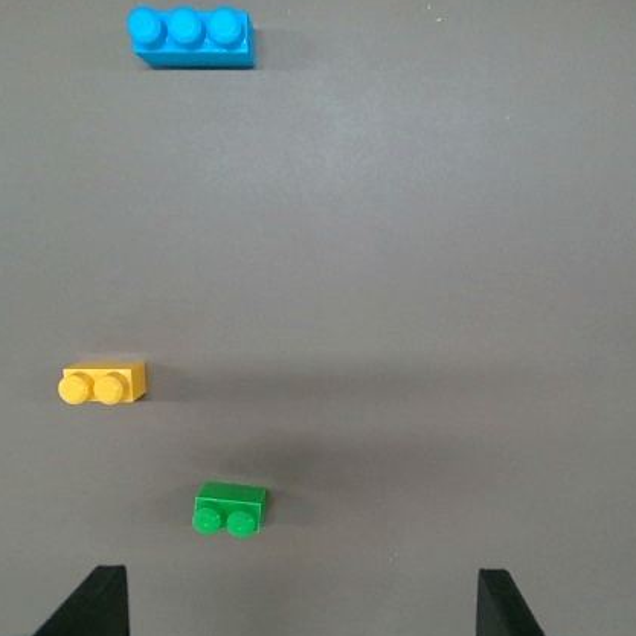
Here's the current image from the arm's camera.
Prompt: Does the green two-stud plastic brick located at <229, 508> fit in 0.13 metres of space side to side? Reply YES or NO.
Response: YES

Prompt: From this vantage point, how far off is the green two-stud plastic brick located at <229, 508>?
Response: 55.5 centimetres

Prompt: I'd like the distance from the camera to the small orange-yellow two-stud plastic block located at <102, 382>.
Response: 52.2 centimetres

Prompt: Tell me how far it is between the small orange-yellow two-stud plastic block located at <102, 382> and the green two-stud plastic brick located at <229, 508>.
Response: 16.4 centimetres

